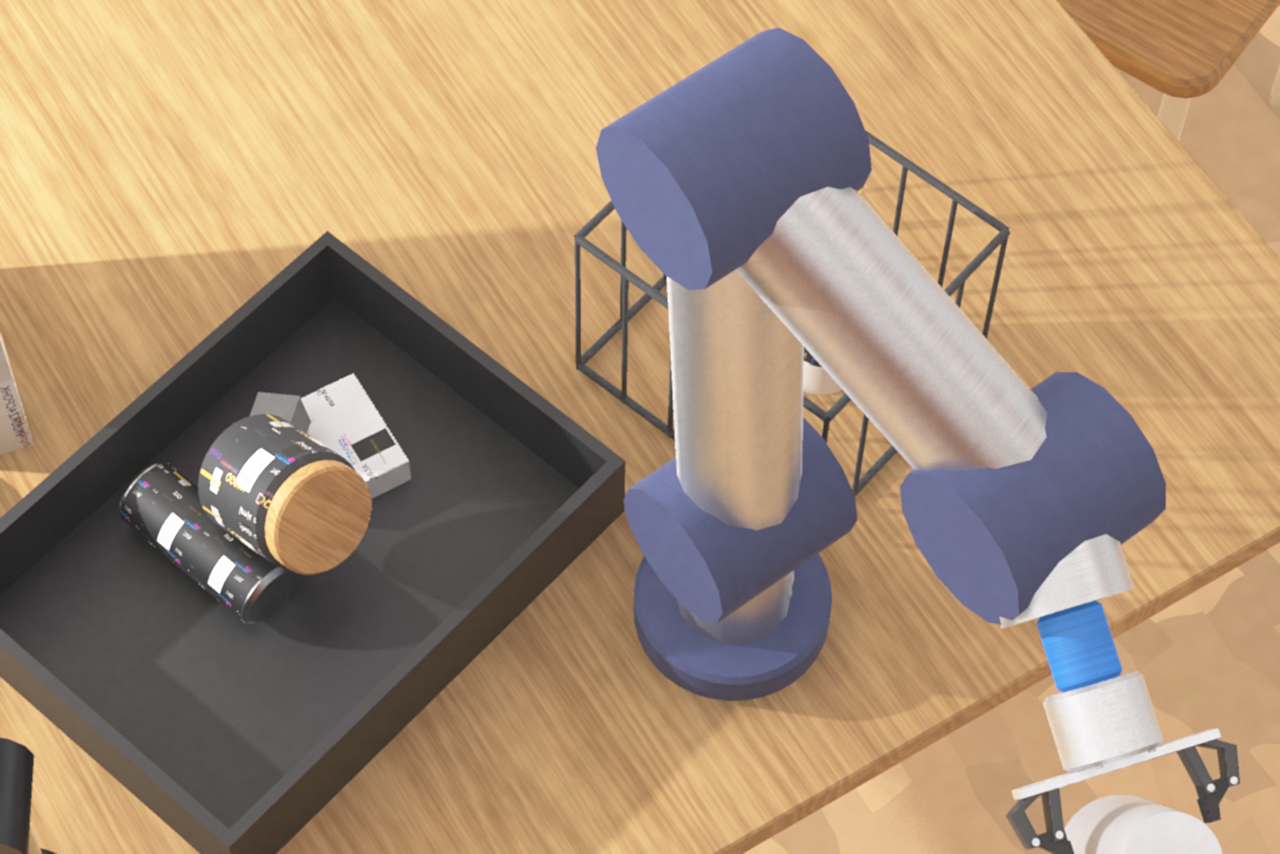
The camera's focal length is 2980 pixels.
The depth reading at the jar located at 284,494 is 204 centimeters.
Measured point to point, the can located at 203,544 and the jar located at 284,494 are 12 centimeters apart.
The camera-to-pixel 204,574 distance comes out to 213 centimeters.
